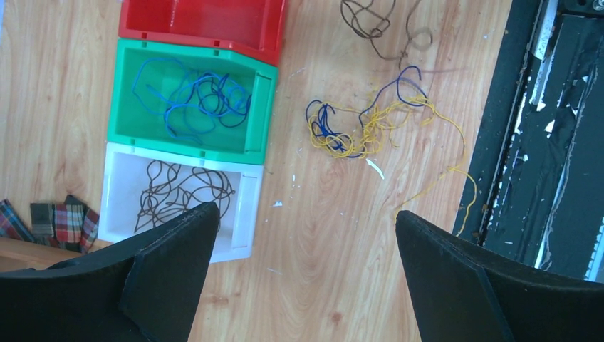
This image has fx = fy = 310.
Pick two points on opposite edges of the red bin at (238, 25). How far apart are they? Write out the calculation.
Real size ≈ 18.7 cm
Opposite edges: (119, 26), (282, 32)
Size in pixels = √((282 - 119)² + (32 - 26)²) = 163 px
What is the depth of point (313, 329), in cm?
42.1
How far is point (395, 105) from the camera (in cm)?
38.4
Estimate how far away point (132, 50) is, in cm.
35.5
